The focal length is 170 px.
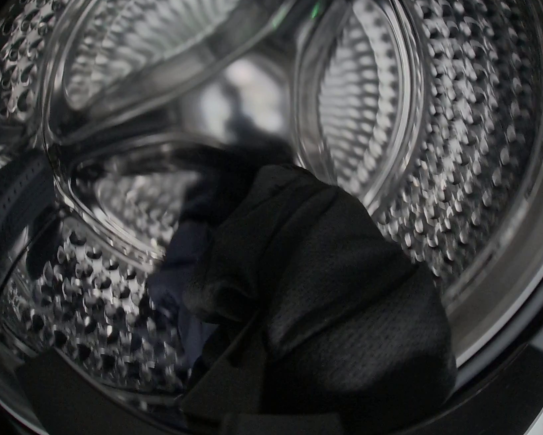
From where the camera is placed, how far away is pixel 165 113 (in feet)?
0.408

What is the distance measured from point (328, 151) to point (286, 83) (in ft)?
0.297

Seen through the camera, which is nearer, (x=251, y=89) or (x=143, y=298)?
(x=251, y=89)

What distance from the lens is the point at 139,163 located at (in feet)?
0.499

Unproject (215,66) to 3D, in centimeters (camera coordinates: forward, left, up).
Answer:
(10.6, 4.7, 11.9)

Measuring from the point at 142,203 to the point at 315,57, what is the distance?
0.792 feet

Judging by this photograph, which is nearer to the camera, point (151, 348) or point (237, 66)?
point (237, 66)

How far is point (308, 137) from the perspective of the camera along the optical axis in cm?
16.1

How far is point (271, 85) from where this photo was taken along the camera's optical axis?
0.124 meters

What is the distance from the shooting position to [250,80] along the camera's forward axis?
0.120 m

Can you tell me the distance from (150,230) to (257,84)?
0.723 feet

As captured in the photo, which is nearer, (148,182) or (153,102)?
(153,102)

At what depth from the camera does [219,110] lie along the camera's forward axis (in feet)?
0.439

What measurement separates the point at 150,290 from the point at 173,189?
11.5 cm

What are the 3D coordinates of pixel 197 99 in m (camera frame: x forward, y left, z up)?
(0.122, 0.064, 0.099)

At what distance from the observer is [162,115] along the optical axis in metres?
0.125

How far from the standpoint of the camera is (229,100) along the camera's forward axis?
129mm
